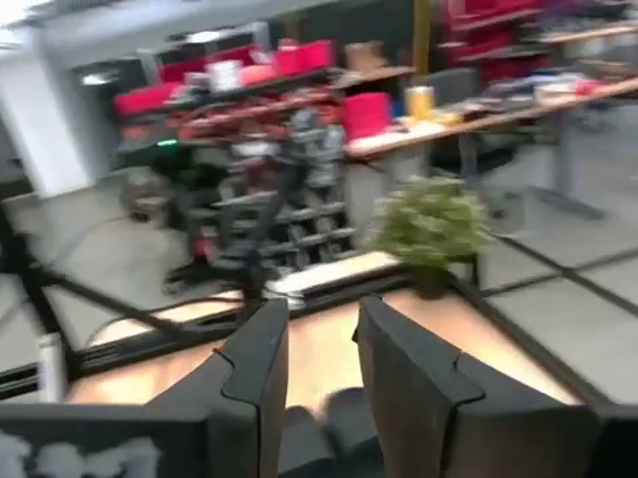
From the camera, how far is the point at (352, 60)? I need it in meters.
~4.823m
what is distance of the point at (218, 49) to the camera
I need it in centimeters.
~424.2cm
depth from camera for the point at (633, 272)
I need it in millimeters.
~2246mm
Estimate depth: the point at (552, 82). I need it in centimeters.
~267.6cm
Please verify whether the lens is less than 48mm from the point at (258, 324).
no
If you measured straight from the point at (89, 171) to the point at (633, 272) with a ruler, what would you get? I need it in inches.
~217.3in
